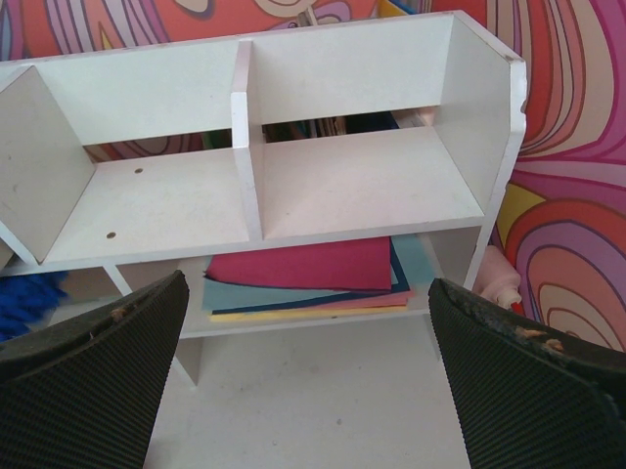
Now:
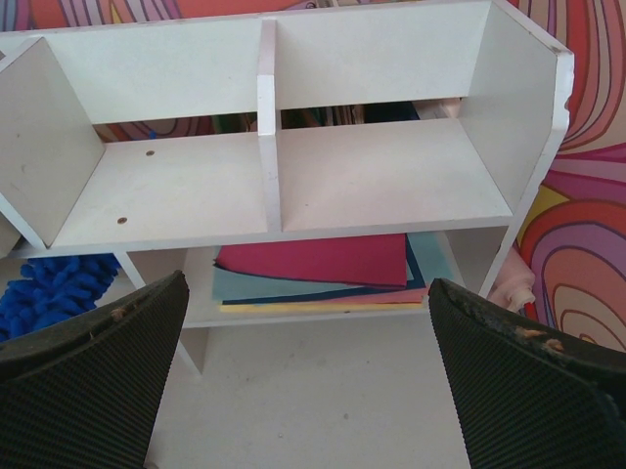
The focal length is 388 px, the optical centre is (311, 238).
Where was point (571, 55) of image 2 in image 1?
[523, 62]
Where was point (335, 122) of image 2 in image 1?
[318, 134]
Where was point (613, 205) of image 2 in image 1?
[585, 203]
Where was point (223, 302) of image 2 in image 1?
[213, 312]
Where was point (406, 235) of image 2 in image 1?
[390, 240]
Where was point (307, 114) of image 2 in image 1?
[293, 128]
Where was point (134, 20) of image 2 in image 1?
[123, 45]
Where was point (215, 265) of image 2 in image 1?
[205, 276]
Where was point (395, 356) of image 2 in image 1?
[387, 360]
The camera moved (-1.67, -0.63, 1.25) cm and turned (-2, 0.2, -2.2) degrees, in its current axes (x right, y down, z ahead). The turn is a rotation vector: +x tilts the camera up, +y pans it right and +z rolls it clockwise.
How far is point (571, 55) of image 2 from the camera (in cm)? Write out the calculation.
In image 1: (523, 62)
Lens distortion: small
With the camera's turn undone = (523, 62) rotated by (2, -0.2, 2.2) degrees = (532, 54)
Parallax in x = 532 − 571 = -39 px
Pixels from centre = 532 − 311 = 221 px
Depth = (focal length × move right − pixels from centre × move ahead) ÷ parallax = (388 × (-1.67) − 221 × 1.25) ÷ (-39) = (-647.96 − 276.25) ÷ (-39) = -924.21 ÷ (-39) = 23.7 cm
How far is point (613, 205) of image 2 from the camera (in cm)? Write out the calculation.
In image 1: (585, 203)
Lens distortion: small
With the camera's turn undone = (585, 203) rotated by (2, -0.2, 2.2) degrees = (585, 200)
Parallax in x = 585 − 613 = -28 px
Pixels from centre = 585 − 311 = 274 px
Depth = (focal length × move right − pixels from centre × move ahead) ÷ parallax = (388 × (-1.67) − 274 × 1.25) ÷ (-28) = (-647.96 − 342.5) ÷ (-28) = -990.46 ÷ (-28) = 35.4 cm
